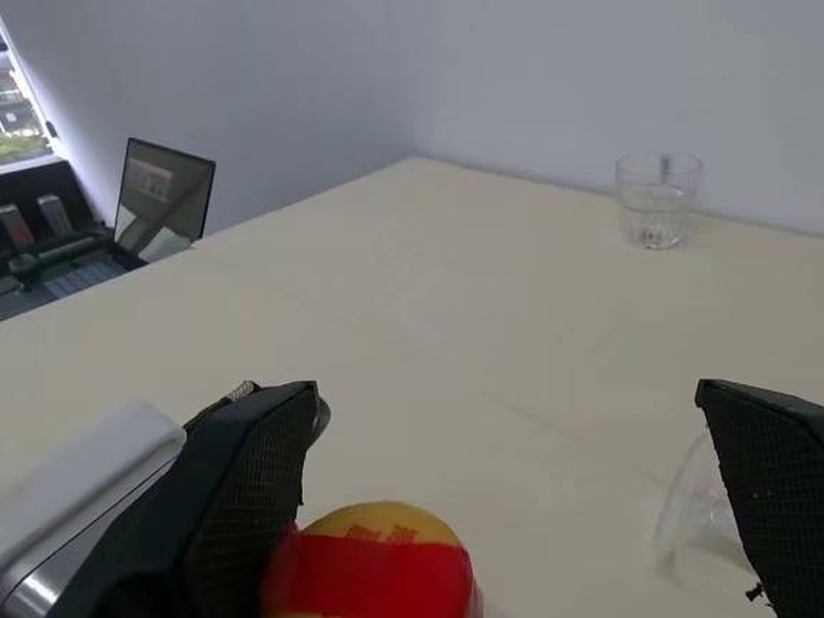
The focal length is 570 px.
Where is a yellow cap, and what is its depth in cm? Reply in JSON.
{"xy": [374, 580], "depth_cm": 7.7}
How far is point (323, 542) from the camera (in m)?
0.076
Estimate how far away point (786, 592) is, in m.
0.077
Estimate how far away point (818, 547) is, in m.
0.070
